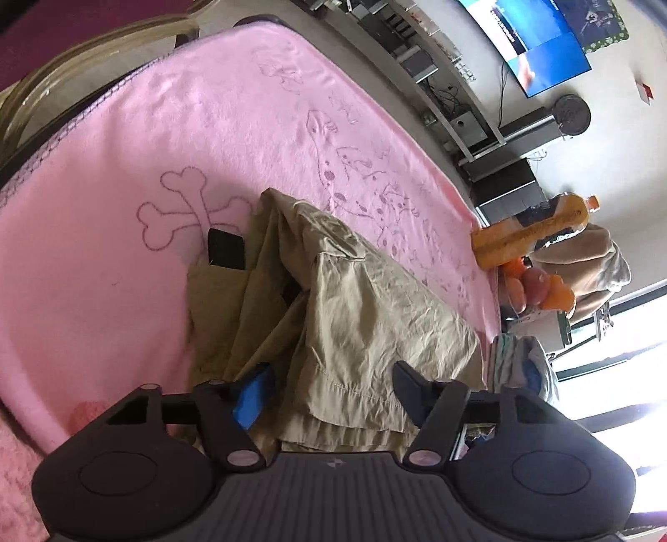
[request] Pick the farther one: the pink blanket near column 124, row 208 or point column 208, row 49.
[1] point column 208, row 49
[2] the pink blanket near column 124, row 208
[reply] 1
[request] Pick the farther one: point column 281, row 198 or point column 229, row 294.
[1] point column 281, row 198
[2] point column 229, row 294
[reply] 1
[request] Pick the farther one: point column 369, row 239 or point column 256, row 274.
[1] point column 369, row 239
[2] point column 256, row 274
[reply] 1
